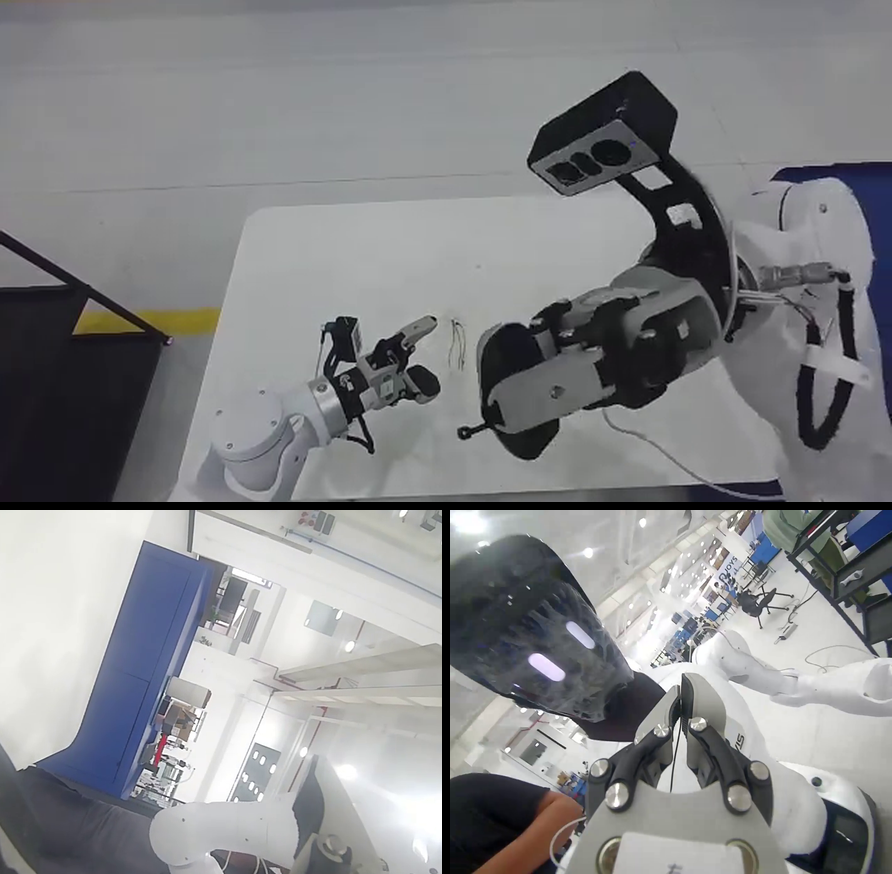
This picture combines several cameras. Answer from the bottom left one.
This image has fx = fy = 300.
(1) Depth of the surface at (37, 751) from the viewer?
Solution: about 0.46 m
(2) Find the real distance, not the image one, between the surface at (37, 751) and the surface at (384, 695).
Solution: about 7.14 m
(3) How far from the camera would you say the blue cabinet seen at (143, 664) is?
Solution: about 0.74 m
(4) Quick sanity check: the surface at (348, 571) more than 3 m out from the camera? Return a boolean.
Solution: true
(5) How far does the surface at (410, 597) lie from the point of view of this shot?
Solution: about 5.15 m
